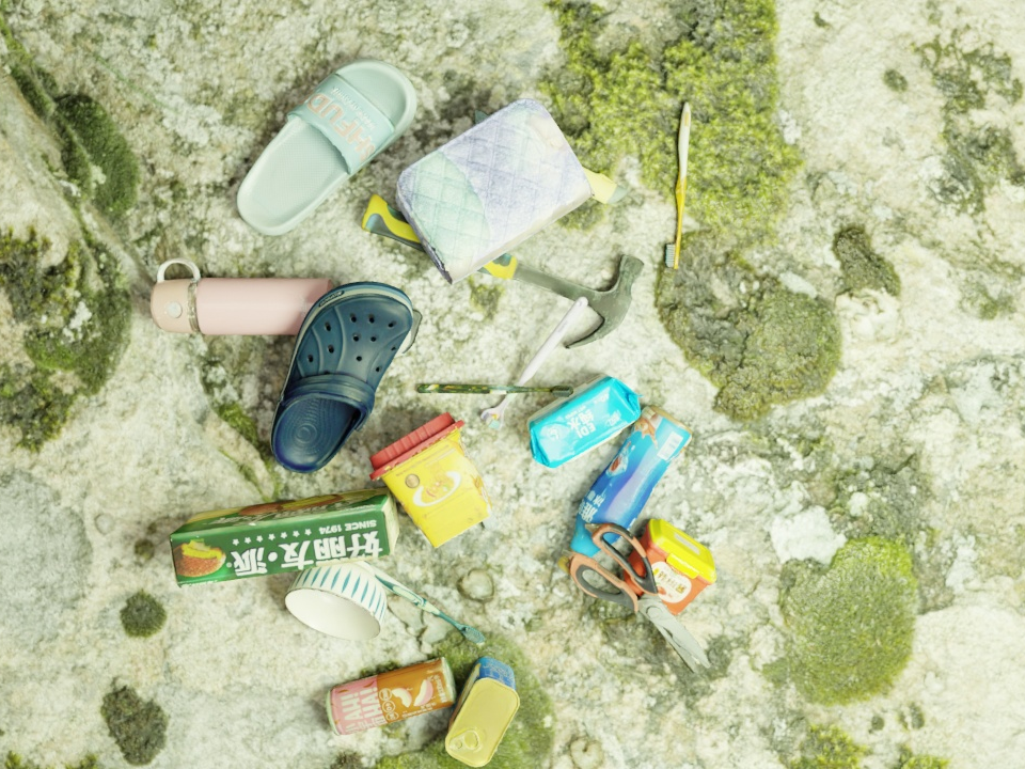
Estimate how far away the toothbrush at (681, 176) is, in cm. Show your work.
Opposite edges: (689, 103), (670, 268)
True span across the line of sight ≈ 19.3 cm
Apparent span = sqrt((689 - 670)^2 + (268 - 103)^2) = 166 px
Focal length ≈ 980 px
Depth = focal length * true span / apparent span = 980 * 19.3 / 166 = 113.9 cm
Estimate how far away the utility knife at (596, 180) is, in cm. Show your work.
Opposite edges: (473, 115), (621, 200)
True span across the line of sight ≈ 19.6 cm
Apparent span = sqrt((621 - 473)^2 + (200 - 115)^2) = 171 px
Depth = focal length * true span / apparent span = 980 * 19.6 / 171 = 112.3 cm
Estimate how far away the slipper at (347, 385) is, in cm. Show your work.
Opposite edges: (390, 285), (283, 466)
True span across the line of sight ≈ 23.2 cm
Apparent span = sqrt((390 - 283)^2 + (466 - 285)^2) = 210 px
Depth = focal length * true span / apparent span = 980 * 23.2 / 210 = 108.3 cm
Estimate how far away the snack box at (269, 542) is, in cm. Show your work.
Opposite edges: (171, 551), (397, 521)
True span across the line of sight ≈ 25.9 cm
Apparent span = sqrt((397 - 171)^2 + (551 - 521)^2) = 228 px
Depth = focal length * true span / apparent span = 980 * 25.9 / 228 = 111.3 cm
